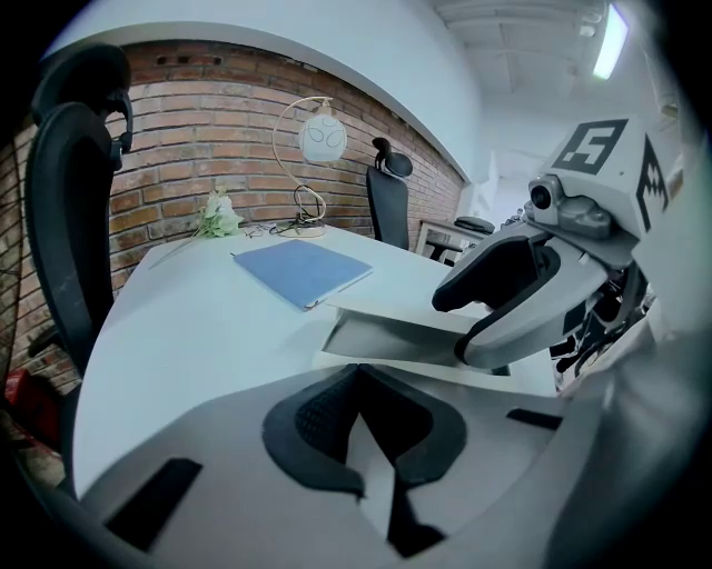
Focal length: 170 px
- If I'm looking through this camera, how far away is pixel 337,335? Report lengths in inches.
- 5.8 in
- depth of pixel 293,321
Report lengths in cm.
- 16.0 cm
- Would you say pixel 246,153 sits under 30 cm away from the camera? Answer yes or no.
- No
